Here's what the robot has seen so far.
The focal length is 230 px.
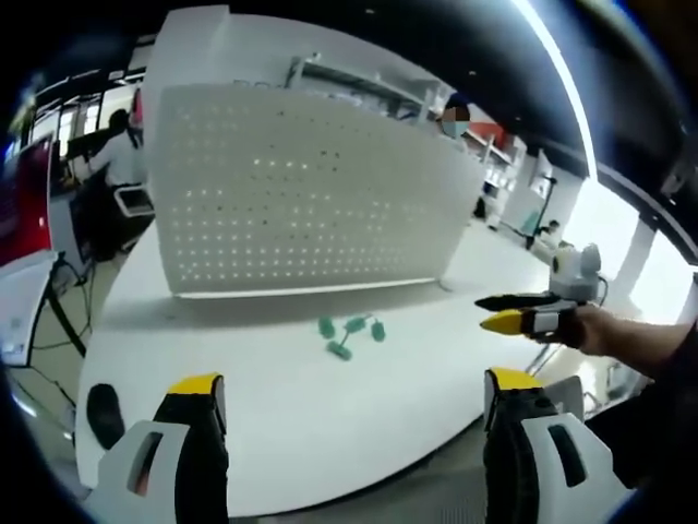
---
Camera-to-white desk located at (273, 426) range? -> 234 millimeters
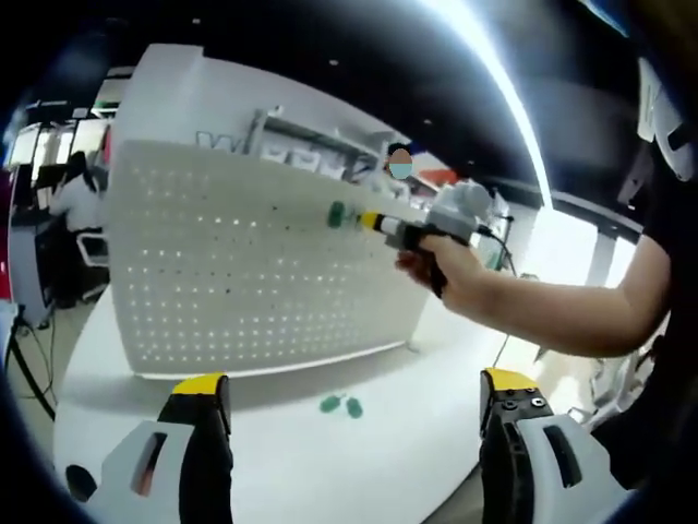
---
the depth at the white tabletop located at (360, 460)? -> 264 millimeters
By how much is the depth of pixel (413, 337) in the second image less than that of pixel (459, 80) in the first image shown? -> 1603 millimeters
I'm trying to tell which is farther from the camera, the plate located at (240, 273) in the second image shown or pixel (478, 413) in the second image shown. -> pixel (478, 413) in the second image shown
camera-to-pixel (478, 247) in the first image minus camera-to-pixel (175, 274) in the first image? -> 808 millimeters
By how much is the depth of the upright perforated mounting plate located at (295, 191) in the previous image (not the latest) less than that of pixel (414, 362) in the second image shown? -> 215 millimeters
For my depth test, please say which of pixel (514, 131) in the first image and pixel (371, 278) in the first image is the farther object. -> pixel (514, 131) in the first image
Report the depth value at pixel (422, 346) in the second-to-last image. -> 428 millimeters
